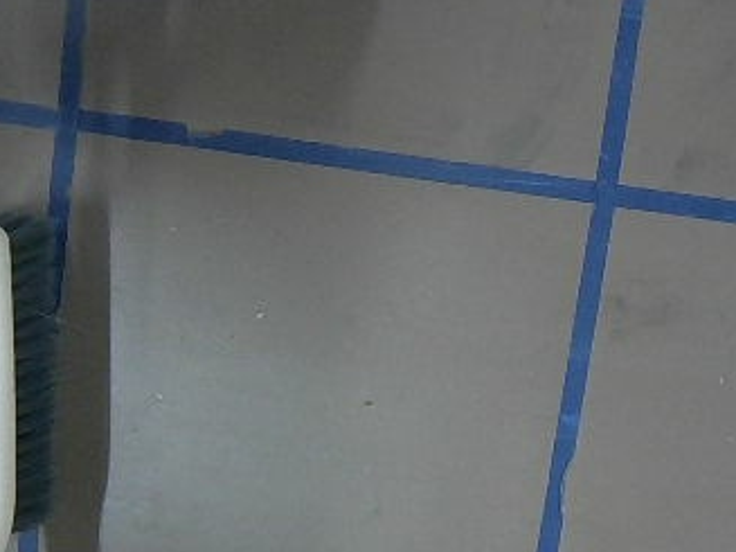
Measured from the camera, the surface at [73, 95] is 49.6 centimeters away.
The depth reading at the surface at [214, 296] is 49.0 centimeters.
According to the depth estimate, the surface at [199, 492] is 49.6 centimeters from the camera.
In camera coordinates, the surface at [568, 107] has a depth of 46.1 centimeters.
